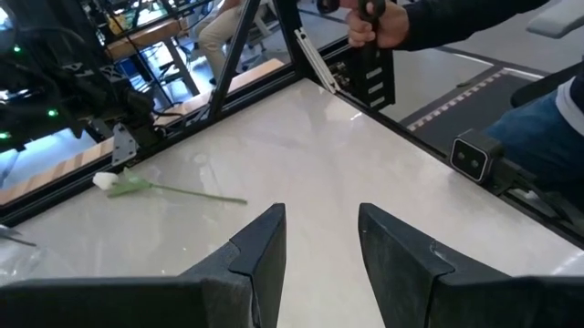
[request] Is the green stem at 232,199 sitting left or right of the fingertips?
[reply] left
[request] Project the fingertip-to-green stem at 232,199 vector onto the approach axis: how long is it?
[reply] 0.311 m
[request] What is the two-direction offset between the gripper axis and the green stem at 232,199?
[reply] left: 0.107 m, then down: 0.146 m
